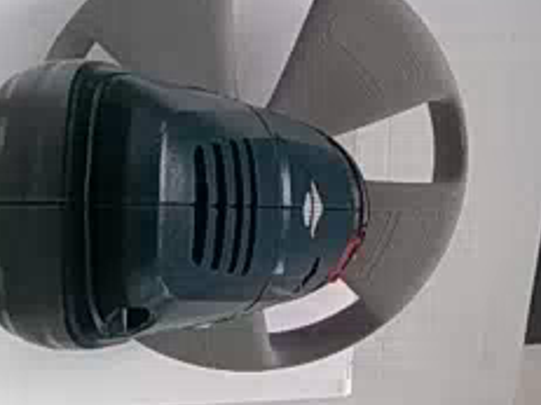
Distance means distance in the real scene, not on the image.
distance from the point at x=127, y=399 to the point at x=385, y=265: 29 cm
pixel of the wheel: x=382, y=50
